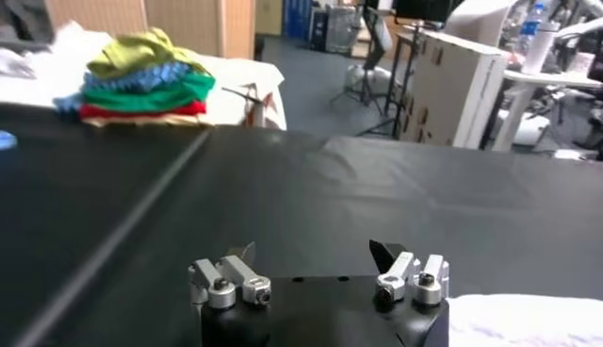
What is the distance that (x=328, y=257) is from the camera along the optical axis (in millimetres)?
250

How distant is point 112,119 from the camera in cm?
41.3

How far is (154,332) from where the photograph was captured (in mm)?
190

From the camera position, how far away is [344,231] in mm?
276

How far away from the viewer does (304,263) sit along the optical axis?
0.798 ft

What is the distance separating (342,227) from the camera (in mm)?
280

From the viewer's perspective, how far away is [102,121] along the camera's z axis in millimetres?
408

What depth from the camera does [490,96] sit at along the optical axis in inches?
49.08

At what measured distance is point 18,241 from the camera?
23.8 cm
